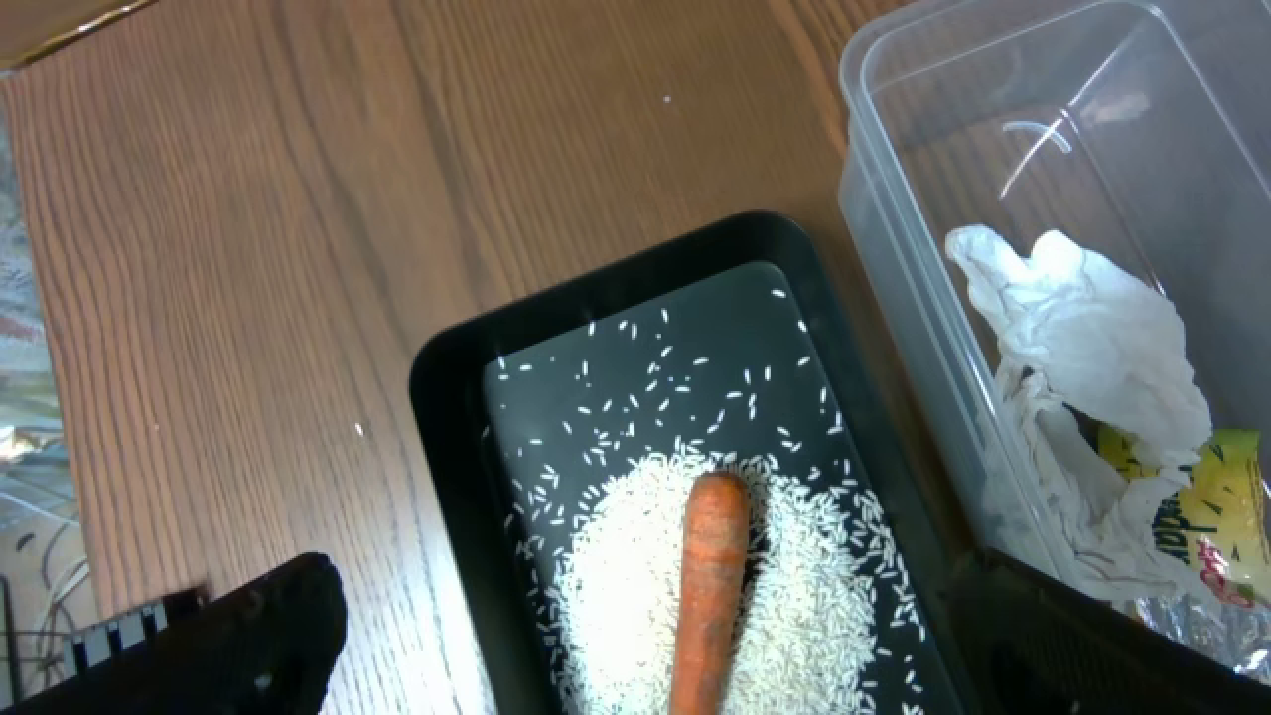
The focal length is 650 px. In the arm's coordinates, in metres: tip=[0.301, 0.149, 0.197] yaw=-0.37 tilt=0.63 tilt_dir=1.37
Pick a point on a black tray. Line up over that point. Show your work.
Black tray: at (447, 398)
Where the gripper would land: (690, 509)
Gap right in the picture ≈ -0.114 m
Gap up in the picture ≈ 0.049 m
Picture right, in the arm's axes = (cos(yaw), sin(yaw)) = (cos(-0.37), sin(-0.37)) = (0.932, -0.362)
Picture up, in the arm's axes = (-sin(yaw), cos(yaw)) = (0.362, 0.932)
Move = gap right · picture right + gap up · picture up = -0.114 · (0.932, -0.362) + 0.049 · (0.362, 0.932) = (-0.089, 0.087) m
Target = tip + move = (0.301, 0.149) + (-0.089, 0.087) = (0.212, 0.236) m
Distance to move = √((-0.089)² + 0.087²) = 0.124 m
Lined up to begin with (within 0.02 m)? 0.124 ≥ 0.02, so no
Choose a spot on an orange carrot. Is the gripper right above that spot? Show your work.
Orange carrot: at (709, 576)
Where the gripper would land: (690, 509)
Gap right in the picture ≈ 0.007 m
Gap up in the picture ≈ -0.027 m
Picture right, in the arm's axes = (cos(yaw), sin(yaw)) = (cos(-0.37), sin(-0.37)) = (0.932, -0.362)
Picture up, in the arm's axes = (-sin(yaw), cos(yaw)) = (0.362, 0.932)
Move = gap right · picture right + gap up · picture up = 0.007 · (0.932, -0.362) + (-0.027) · (0.362, 0.932) = (-0.003, -0.028) m
Target = tip + move = (0.301, 0.149) + (-0.003, -0.028) = (0.298, 0.121) m
Distance to move = √((-0.003)² + (-0.028)²) = 0.028 m
Lined up (within 0.02 m)? 0.028 ≥ 0.02, so no
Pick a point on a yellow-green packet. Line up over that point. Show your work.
Yellow-green packet: at (1212, 519)
Where the gripper would land: (690, 509)
Gap right in the picture ≈ 0.207 m
Gap up in the picture ≈ -0.002 m
Picture right, in the arm's axes = (cos(yaw), sin(yaw)) = (cos(-0.37), sin(-0.37)) = (0.932, -0.362)
Picture up, in the arm's axes = (-sin(yaw), cos(yaw)) = (0.362, 0.932)
Move = gap right · picture right + gap up · picture up = 0.207 · (0.932, -0.362) + (-0.002) · (0.362, 0.932) = (0.192, -0.077) m
Target = tip + move = (0.301, 0.149) + (0.192, -0.077) = (0.493, 0.072) m
Distance to move = √(0.192² + (-0.077)²) = 0.207 m
Lined up to begin with (within 0.02 m)? 0.207 ≥ 0.02, so no
